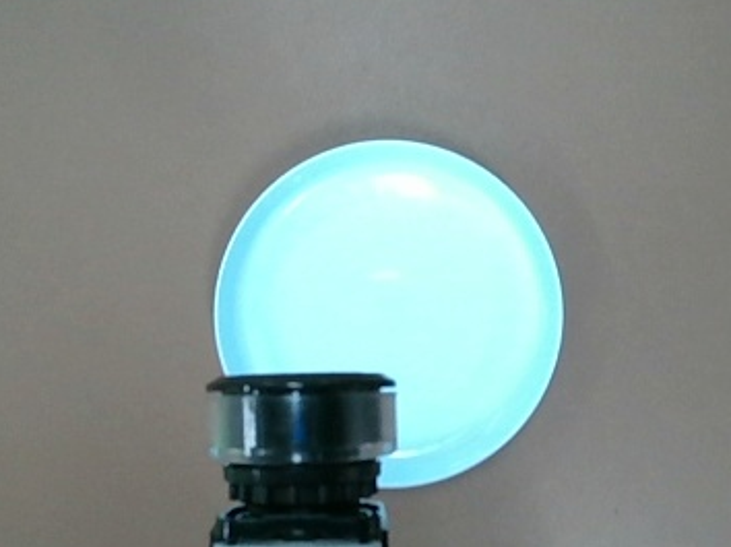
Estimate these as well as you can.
Is the spot at pixel [657, 312] nearer than 10 inches to the camera or not? (Y/N) Answer: N
Compute the depth of the spot at pixel [269, 159] in camera coordinates. Answer: 17.4 inches
How far is the spot at pixel [244, 145] from me, looking through this camera? Answer: 17.4 inches
